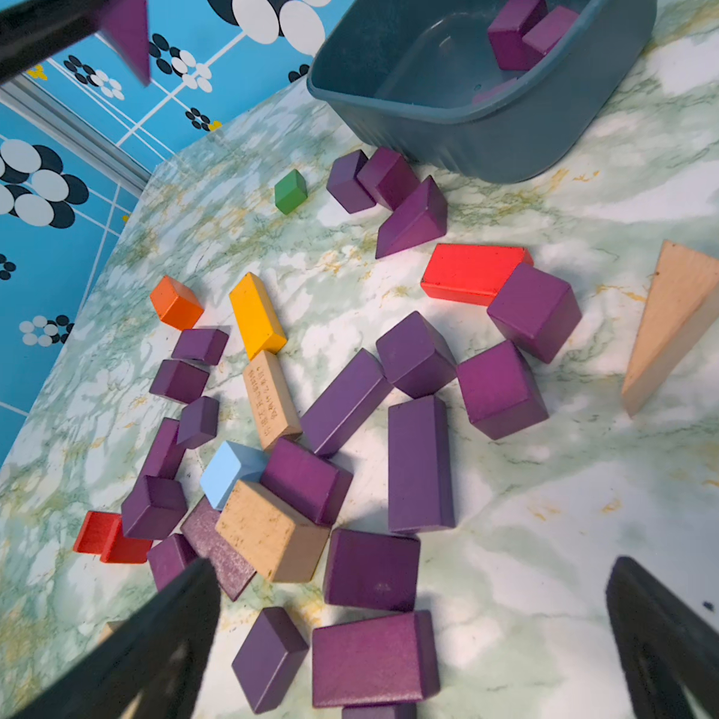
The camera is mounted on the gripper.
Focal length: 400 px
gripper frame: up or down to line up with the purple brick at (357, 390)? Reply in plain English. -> Move the gripper down.
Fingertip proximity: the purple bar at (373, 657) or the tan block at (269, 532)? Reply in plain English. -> Closer one's the purple bar.
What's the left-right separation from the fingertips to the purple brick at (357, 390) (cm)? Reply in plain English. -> Just about 2.7 centimetres to the left.
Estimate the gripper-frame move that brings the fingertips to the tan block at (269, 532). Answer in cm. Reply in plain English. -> In the gripper frame, the offset from the fingertips to the tan block at (269, 532) is 7.0 centimetres to the left, 8.3 centimetres down and 8.3 centimetres forward.
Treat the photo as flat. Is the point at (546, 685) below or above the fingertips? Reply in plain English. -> In the photo, the point at (546, 685) is below the fingertips.
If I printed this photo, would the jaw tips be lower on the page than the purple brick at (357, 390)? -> Yes.
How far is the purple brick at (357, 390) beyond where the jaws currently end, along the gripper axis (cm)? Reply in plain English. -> Close to 13.9 centimetres.
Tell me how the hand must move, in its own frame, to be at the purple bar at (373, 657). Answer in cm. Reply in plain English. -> Move 1.3 centimetres to the left, 9.6 centimetres down and 3.5 centimetres forward.
